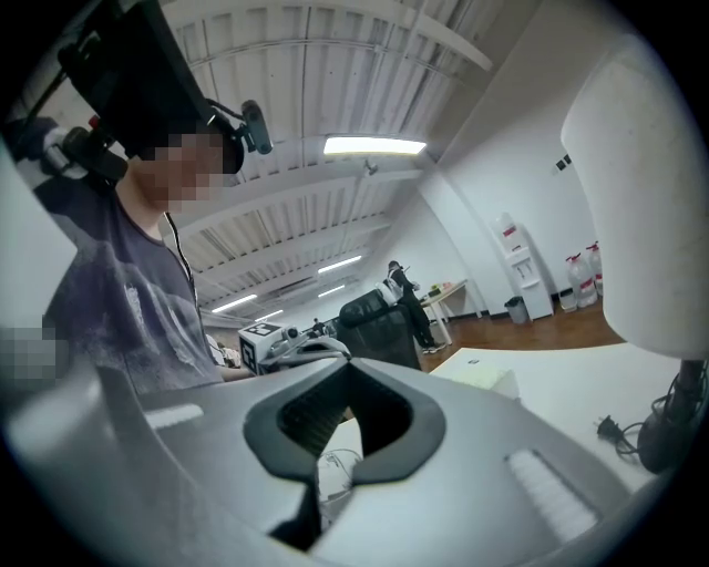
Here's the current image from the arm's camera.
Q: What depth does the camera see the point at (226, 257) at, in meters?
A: I'd estimate 2.764 m.
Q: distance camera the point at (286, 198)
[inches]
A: Depth: 70.9 in.
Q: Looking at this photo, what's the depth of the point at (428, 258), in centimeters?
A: Roughly 332.2 cm from the viewpoint.
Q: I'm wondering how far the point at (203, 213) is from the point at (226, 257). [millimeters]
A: Straight line: 1645 mm.
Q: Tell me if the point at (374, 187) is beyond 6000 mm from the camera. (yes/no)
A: no
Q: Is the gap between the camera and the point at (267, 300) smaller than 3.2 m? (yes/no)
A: no
